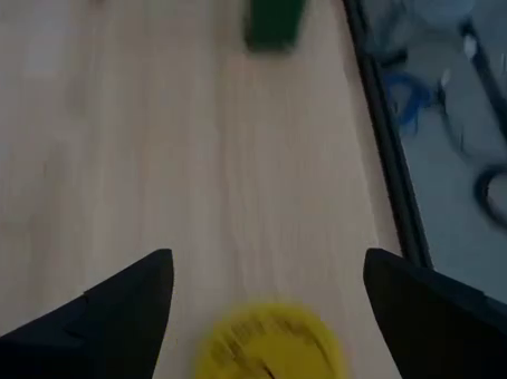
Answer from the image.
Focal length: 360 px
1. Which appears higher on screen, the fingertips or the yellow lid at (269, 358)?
The fingertips.
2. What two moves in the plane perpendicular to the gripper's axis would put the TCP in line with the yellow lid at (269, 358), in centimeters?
Right by 0.8 cm, then down by 8.9 cm.
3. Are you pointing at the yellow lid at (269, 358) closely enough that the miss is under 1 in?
No.
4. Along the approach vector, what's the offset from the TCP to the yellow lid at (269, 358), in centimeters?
5.5 cm.
